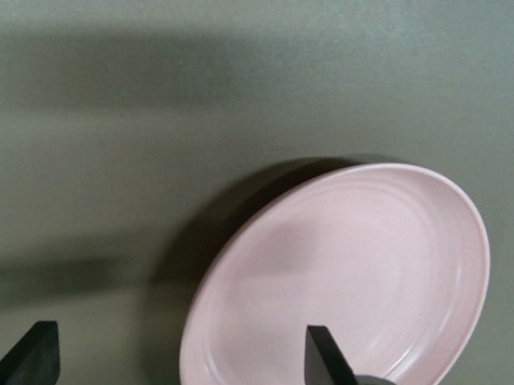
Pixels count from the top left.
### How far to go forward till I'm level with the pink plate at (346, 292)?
3.7 in.

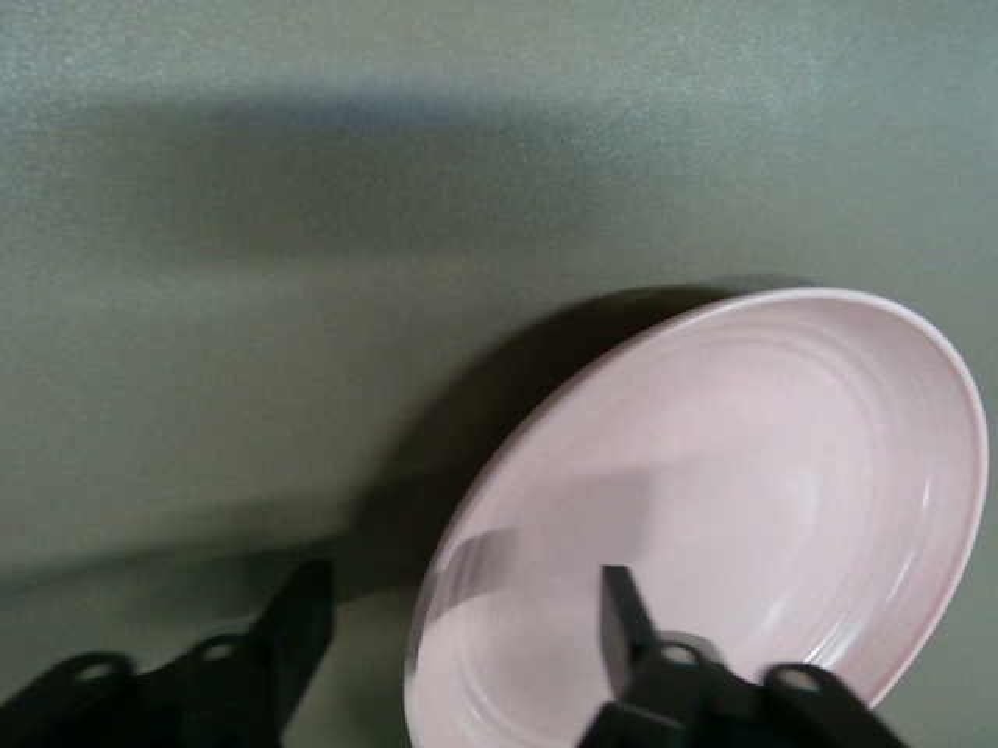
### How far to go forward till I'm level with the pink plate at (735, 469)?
1.2 in.

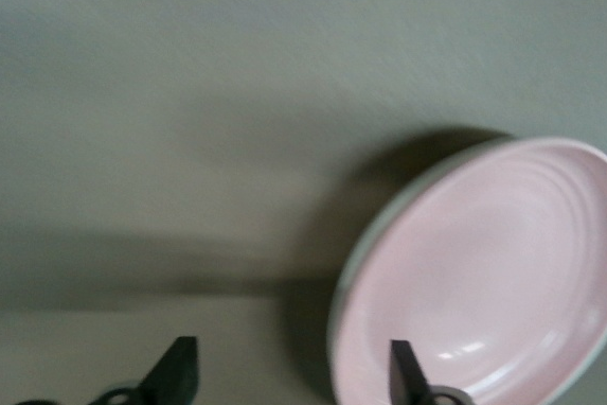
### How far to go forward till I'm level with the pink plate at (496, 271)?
2.6 in.

